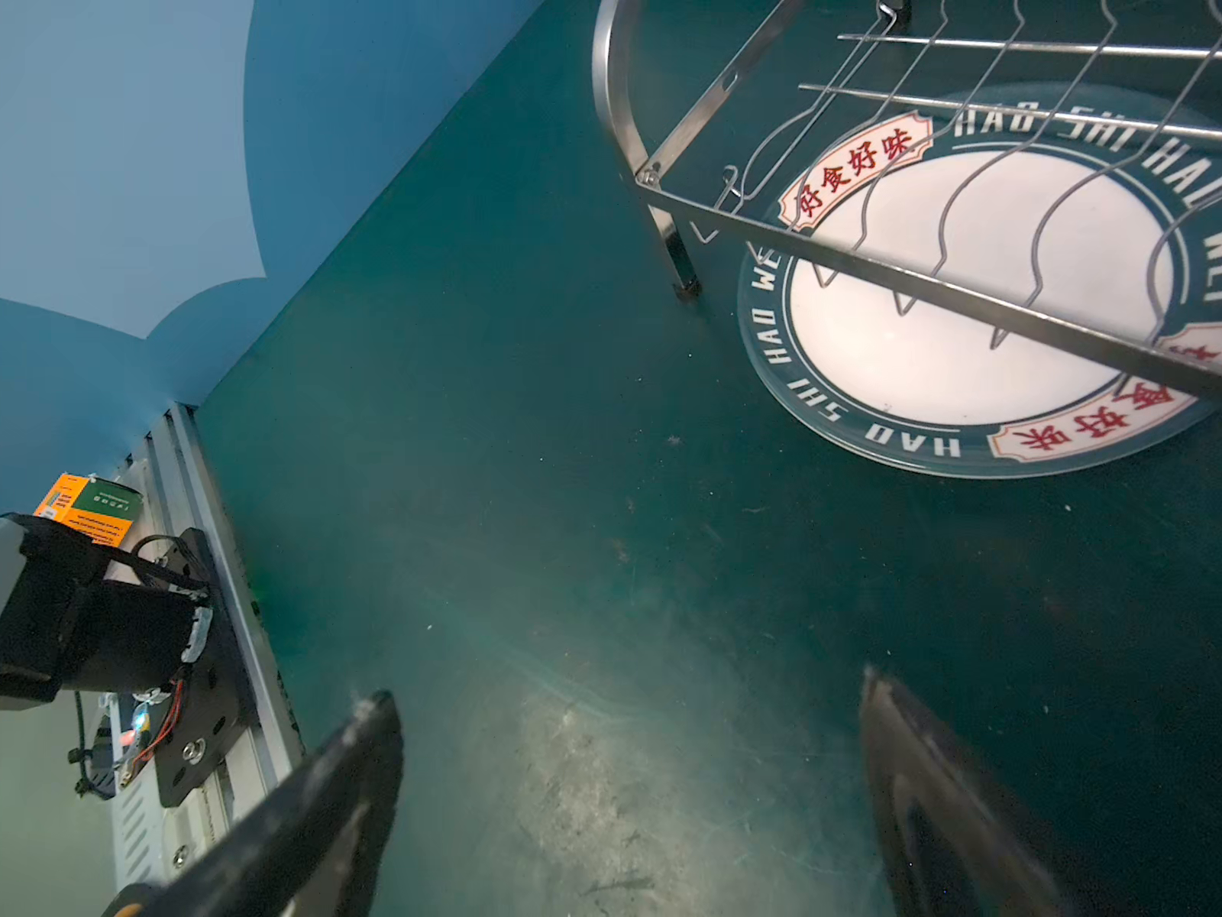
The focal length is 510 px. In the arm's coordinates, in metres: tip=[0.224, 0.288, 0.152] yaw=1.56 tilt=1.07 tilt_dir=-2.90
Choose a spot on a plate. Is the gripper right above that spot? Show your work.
Plate: at (885, 371)
Where the gripper would land: (761, 737)
Gap right in the picture ≈ 0.081 m
Gap up in the picture ≈ 0.137 m
Picture right, in the arm's axes = (cos(yaw), sin(yaw)) = (cos(1.56), sin(1.56)) = (0.011, 1.000)
Picture up, in the arm's axes = (-sin(yaw), cos(yaw)) = (-1.000, 0.011)
Move = gap right × picture right + gap up × picture up = 0.081 × (0.011, 1.000) + 0.137 × (-1.000, 0.011) = (-0.136, 0.083) m
Goal = tip + move = (0.224, 0.288) + (-0.136, 0.083) = (0.088, 0.371) m
Length of the move = √((-0.136)² + 0.083²) = 0.159 m
Lined up (within 0.02 m)? 0.159 ≥ 0.02, so no
